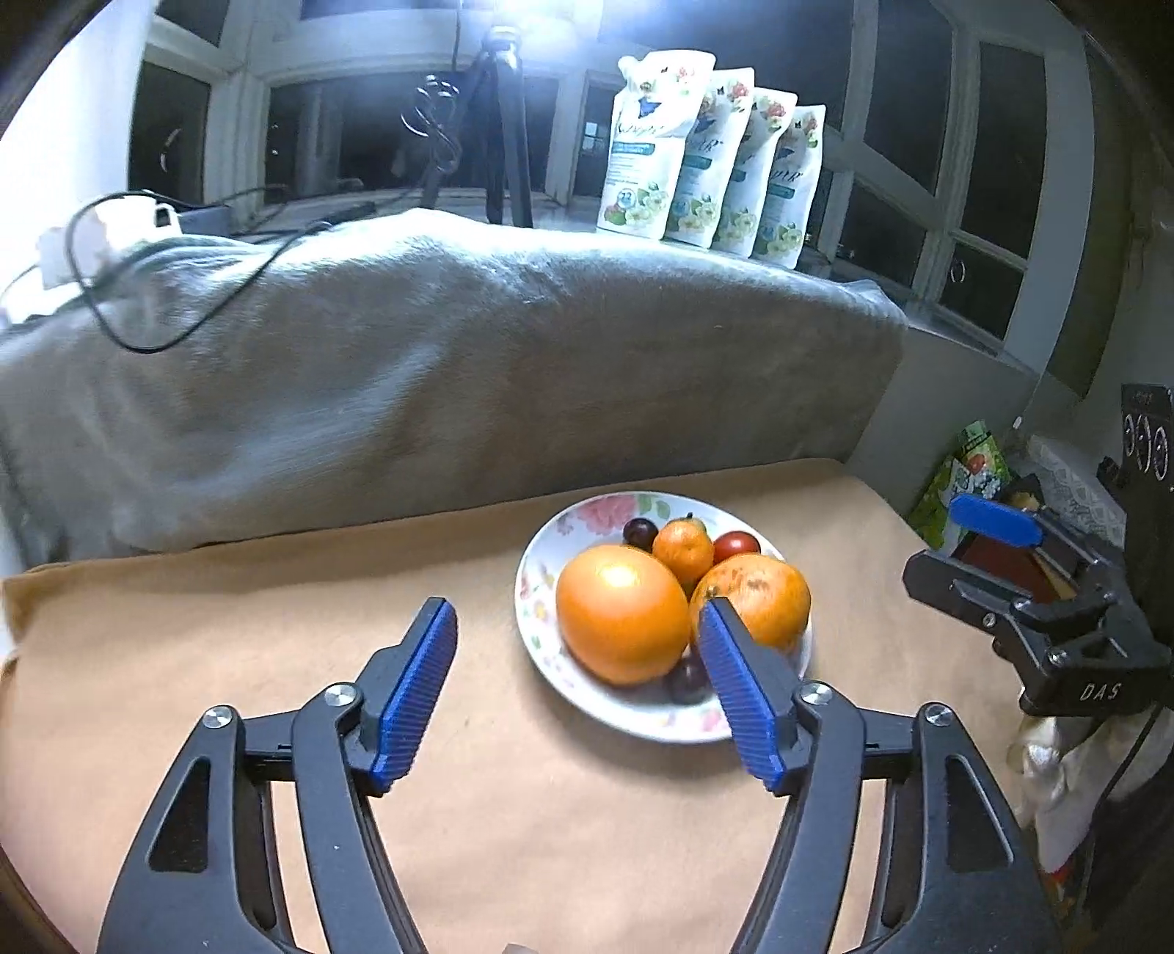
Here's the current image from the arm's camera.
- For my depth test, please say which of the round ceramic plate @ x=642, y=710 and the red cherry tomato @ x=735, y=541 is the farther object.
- the red cherry tomato
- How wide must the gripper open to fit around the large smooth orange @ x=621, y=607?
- approx. 6.3 centimetres
